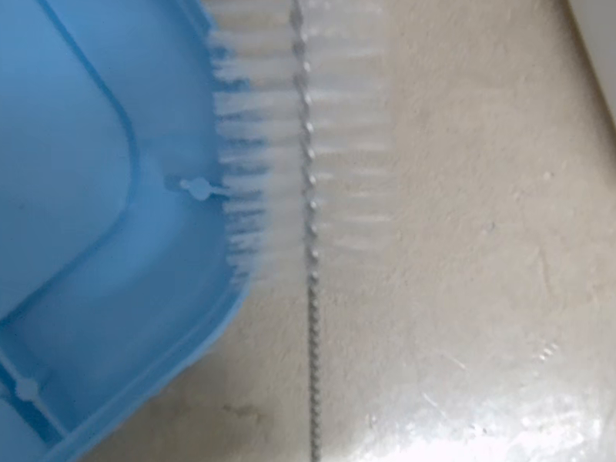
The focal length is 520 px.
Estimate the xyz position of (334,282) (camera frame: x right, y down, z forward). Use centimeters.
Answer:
(0.6, 1.1, 11.4)

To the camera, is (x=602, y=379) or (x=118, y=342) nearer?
(x=118, y=342)

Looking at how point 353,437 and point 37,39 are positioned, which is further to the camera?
point 353,437

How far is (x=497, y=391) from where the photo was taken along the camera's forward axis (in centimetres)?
12.2

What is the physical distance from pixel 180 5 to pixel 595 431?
0.13 metres

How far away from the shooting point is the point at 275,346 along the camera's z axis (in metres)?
0.11

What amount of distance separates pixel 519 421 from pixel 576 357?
0.79 inches

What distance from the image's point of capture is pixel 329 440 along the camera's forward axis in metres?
0.12

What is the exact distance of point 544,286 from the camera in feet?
0.40

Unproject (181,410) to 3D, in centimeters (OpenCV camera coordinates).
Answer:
(-2.8, 3.7, 11.3)

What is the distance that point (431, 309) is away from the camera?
0.387 ft

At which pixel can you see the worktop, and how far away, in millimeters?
(567, 363), 123 millimeters

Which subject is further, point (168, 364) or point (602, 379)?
point (602, 379)

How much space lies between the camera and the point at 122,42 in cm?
10.1

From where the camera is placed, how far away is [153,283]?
0.346ft

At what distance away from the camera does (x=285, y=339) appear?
114 mm

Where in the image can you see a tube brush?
(302, 123)

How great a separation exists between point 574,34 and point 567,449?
0.305 feet

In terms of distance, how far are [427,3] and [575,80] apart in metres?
0.04
